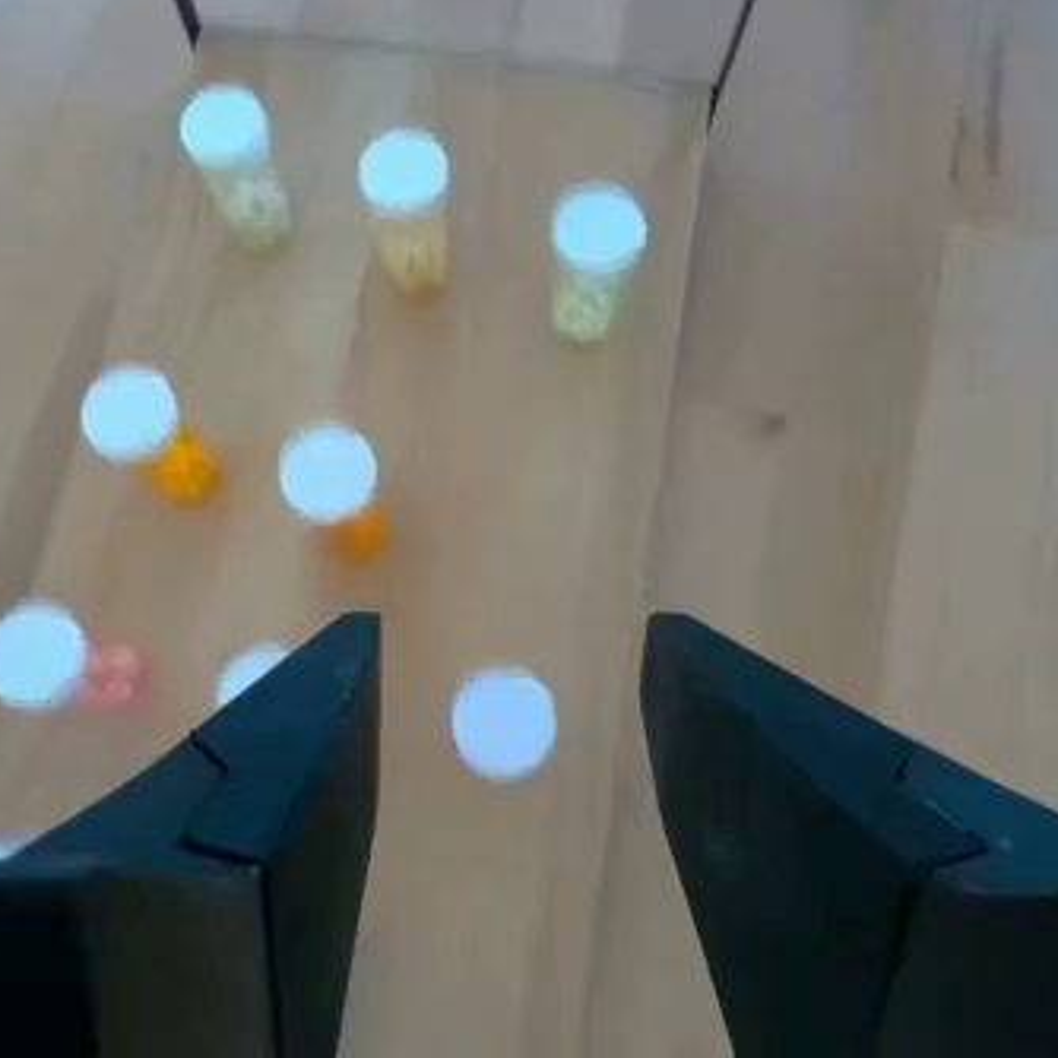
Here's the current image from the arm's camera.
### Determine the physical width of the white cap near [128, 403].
~0.029 meters

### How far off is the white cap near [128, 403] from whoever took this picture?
~0.293 meters

